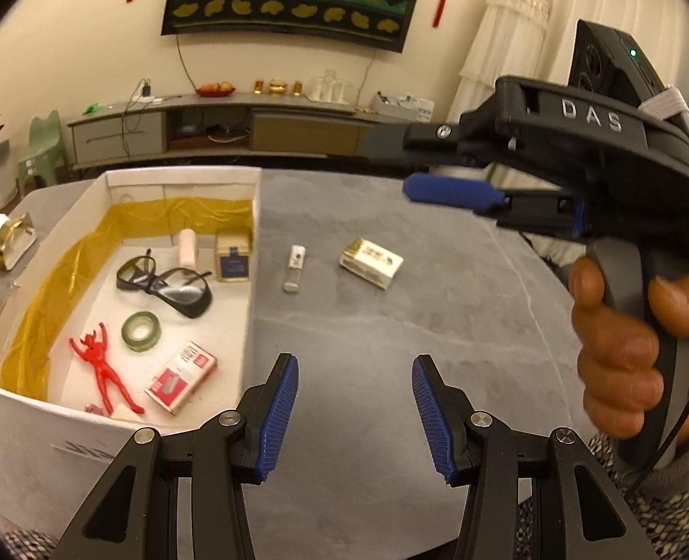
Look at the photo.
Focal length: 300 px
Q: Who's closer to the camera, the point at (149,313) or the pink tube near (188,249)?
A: The closer one is the point at (149,313).
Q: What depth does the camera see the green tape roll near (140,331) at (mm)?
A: 265 millimetres or so.
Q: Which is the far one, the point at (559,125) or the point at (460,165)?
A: My answer is the point at (460,165).
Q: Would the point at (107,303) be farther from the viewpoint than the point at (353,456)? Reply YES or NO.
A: YES
